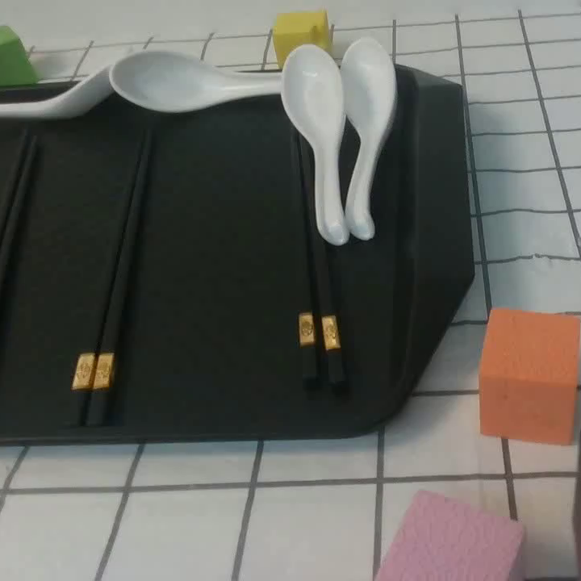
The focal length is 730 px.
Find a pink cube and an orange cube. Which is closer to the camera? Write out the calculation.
Pink cube: pixel (449, 541), depth ≈ 22.7 cm
Orange cube: pixel (529, 374), depth ≈ 26.4 cm
Depths: 22.7 < 26.4
Closer to the camera: pink cube
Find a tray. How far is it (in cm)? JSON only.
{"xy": [219, 267], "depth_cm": 38.2}
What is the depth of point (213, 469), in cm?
29.3
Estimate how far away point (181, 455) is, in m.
0.30
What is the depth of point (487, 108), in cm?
48.4
